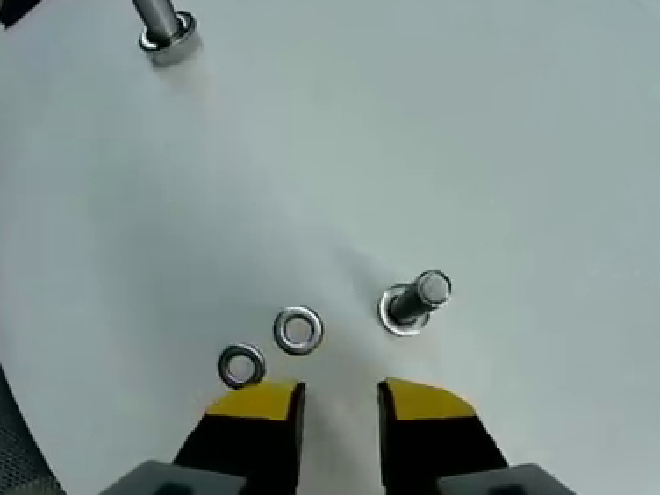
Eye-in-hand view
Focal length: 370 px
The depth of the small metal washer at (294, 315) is 14.6 cm.
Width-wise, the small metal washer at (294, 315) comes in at 1.9 cm.
